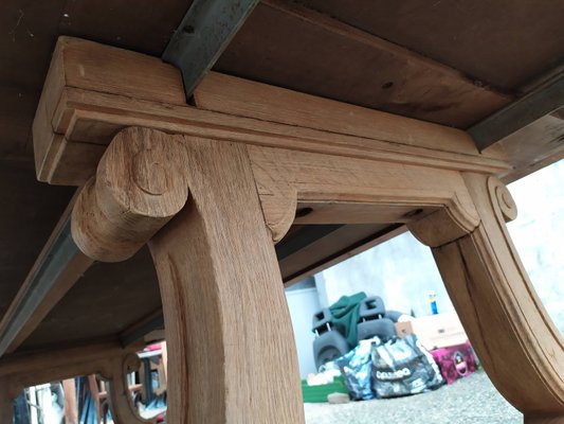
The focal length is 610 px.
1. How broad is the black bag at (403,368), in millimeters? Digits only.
474
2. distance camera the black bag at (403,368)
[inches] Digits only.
161.4
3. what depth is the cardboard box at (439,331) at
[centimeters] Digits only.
456.8
